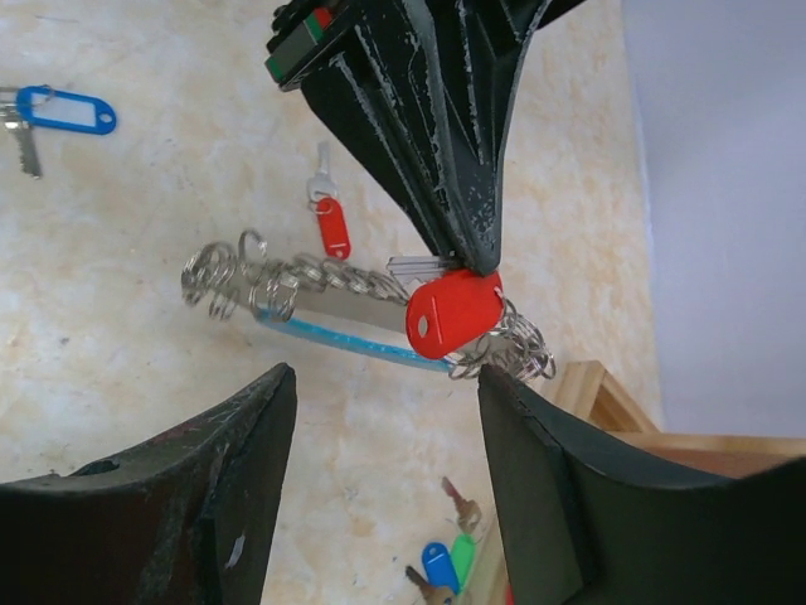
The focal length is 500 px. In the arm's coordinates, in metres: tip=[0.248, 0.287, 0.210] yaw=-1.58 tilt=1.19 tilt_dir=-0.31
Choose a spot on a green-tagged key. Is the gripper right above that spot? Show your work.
Green-tagged key: pixel (462, 551)
Going straight down, the gripper lands at: (390, 373)
Error right in the image ≈ 0.207 m
Error up in the image ≈ -0.119 m
Image right, in the arm's axes = (cos(yaw), sin(yaw)) = (cos(-1.58), sin(-1.58)) = (-0.009, -1.000)
Image up, in the arm's axes = (-sin(yaw), cos(yaw)) = (1.000, -0.009)
Move = error right · image right + error up · image up = 0.207 · (-0.009, -1.000) + (-0.119) · (1.000, -0.009) = (-0.121, -0.206) m
Target = tip + move = (0.248, 0.287) + (-0.121, -0.206) = (0.127, 0.081) m
Distance to move = √((-0.121)² + (-0.206)²) = 0.239 m
Lined up (within 0.02 m)? 0.239 ≥ 0.02, so no
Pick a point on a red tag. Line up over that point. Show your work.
Red tag: pixel (457, 308)
Going straight down, the gripper lands at: (390, 373)
Error right in the image ≈ 0.012 m
Error up in the image ≈ 0.019 m
Image right, in the arm's axes = (cos(yaw), sin(yaw)) = (cos(-1.58), sin(-1.58)) = (-0.009, -1.000)
Image up, in the arm's axes = (-sin(yaw), cos(yaw)) = (1.000, -0.009)
Move = error right · image right + error up · image up = 0.012 · (-0.009, -1.000) + 0.019 · (1.000, -0.009) = (0.019, -0.012) m
Target = tip + move = (0.248, 0.287) + (0.019, -0.012) = (0.267, 0.275) m
Distance to move = √(0.019² + (-0.012)²) = 0.022 m
Lined up to begin with (within 0.02 m)? 0.022 ≥ 0.02, so no
